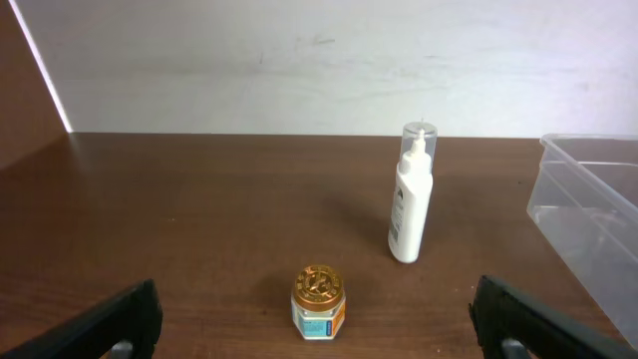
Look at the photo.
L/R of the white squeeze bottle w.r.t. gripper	Right.
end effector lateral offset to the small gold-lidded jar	Left by 3 millimeters.
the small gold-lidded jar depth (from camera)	249 millimeters.
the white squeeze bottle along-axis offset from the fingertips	191 millimeters.
